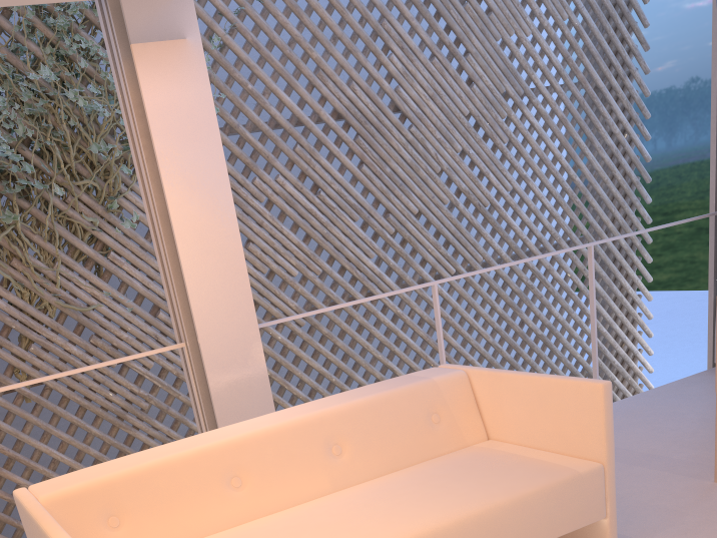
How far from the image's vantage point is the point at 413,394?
68.6 inches

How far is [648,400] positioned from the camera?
264 cm

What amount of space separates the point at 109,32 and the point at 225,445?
914mm

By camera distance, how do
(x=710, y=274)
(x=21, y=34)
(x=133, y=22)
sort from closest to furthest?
(x=133, y=22) < (x=710, y=274) < (x=21, y=34)

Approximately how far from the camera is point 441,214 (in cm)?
445

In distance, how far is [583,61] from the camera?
16.7 feet

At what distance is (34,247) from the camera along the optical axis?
3237mm

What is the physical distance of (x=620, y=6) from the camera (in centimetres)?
527

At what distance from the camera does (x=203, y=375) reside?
6.51ft

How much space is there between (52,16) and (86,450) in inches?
60.2

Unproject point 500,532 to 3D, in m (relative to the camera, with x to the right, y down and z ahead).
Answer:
(0.25, 0.43, 1.38)

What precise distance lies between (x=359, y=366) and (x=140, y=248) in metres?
1.23

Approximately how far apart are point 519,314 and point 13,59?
275cm

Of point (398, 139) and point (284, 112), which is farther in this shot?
point (284, 112)

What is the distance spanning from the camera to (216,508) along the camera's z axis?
4.84ft

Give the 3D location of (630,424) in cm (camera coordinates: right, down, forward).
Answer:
(79, 43, 242)

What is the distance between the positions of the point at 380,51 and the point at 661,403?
227 centimetres

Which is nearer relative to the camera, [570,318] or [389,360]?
[389,360]

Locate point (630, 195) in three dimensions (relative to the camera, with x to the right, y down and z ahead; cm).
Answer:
(158, -37, 535)

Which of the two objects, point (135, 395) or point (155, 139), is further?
point (135, 395)

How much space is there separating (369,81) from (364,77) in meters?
1.38

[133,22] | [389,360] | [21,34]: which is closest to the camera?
[133,22]

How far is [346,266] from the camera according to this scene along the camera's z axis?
410 centimetres
